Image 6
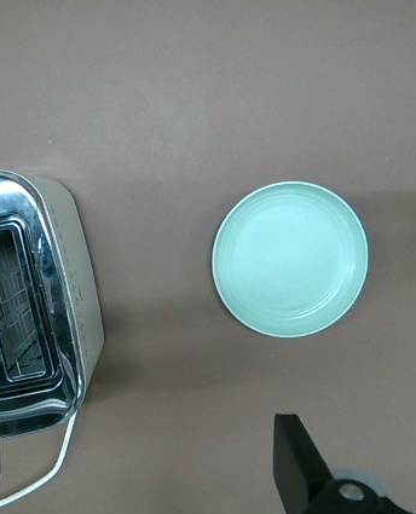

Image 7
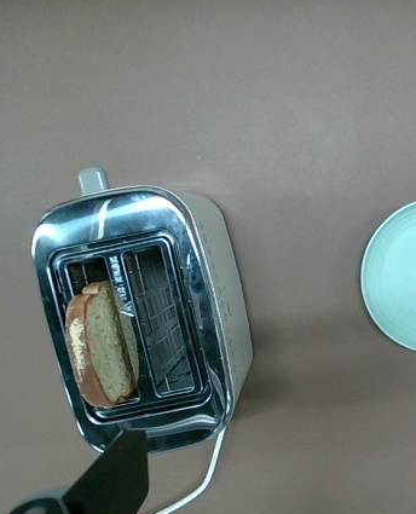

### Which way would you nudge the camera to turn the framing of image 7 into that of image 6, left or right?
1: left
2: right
2

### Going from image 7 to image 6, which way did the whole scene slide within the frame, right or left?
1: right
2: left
2

